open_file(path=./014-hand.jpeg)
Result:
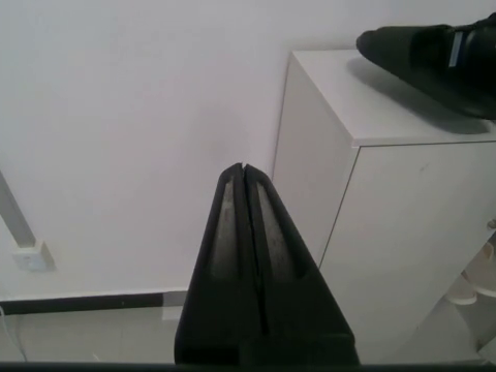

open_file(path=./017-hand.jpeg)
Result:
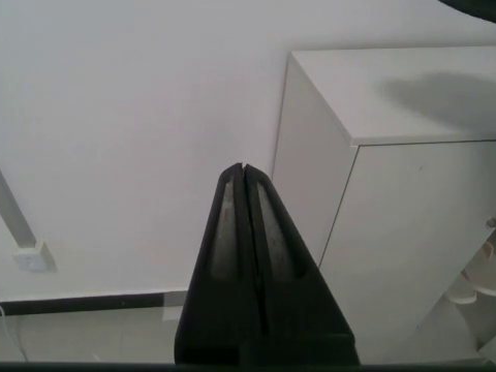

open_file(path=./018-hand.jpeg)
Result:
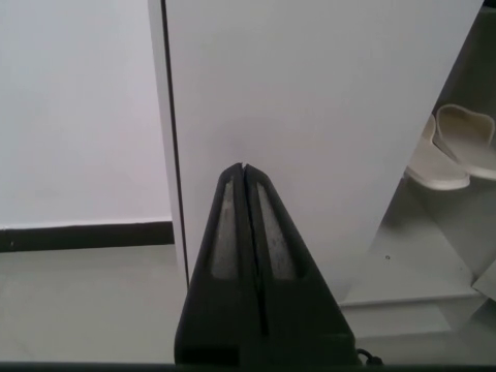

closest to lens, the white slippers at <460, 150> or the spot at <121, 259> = the white slippers at <460, 150>
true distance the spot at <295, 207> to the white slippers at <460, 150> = 25.9 cm
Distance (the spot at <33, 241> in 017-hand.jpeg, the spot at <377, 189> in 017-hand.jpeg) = 72.0 cm
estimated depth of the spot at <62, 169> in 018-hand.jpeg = 58.8 cm
